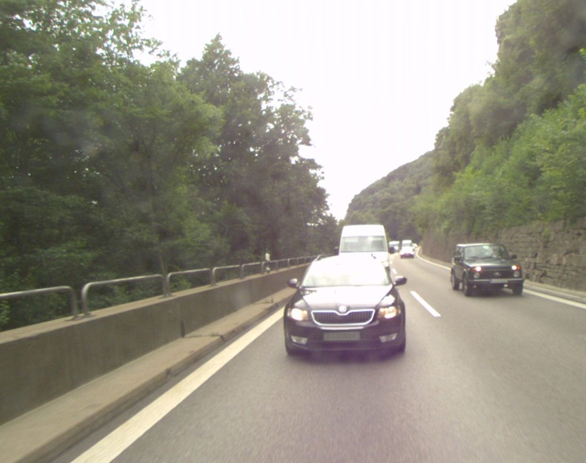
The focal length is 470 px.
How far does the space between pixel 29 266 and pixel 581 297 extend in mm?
15105

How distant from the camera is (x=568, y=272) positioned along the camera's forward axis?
13691 millimetres

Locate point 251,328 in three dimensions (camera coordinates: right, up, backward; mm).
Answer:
(-770, -2057, -10061)

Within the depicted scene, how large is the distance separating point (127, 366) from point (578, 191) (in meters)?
13.7

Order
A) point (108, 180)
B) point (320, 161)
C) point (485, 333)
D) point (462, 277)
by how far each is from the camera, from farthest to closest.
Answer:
point (320, 161) > point (108, 180) > point (462, 277) > point (485, 333)

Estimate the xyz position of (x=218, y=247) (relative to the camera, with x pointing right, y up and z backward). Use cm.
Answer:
(-373, -89, -2633)

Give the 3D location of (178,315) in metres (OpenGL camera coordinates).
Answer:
(-1.85, -1.46, -8.39)

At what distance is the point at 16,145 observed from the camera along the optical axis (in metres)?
15.1

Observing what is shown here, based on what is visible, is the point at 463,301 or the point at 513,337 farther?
the point at 463,301

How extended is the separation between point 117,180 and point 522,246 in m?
16.9

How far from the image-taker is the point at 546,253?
52.3ft

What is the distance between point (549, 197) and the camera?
57.0 feet

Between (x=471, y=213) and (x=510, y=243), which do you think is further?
(x=471, y=213)

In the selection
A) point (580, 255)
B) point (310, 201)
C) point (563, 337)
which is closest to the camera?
point (563, 337)

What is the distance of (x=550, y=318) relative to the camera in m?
9.84

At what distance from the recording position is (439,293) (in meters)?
16.2

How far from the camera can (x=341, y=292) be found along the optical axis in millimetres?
9081

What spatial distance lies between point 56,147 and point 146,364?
1413 centimetres

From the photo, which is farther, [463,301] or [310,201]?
[310,201]

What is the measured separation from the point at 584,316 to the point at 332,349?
7073 mm

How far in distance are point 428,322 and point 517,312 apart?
8.59 ft

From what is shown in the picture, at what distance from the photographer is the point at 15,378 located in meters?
4.63

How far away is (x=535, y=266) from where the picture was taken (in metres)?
16.8
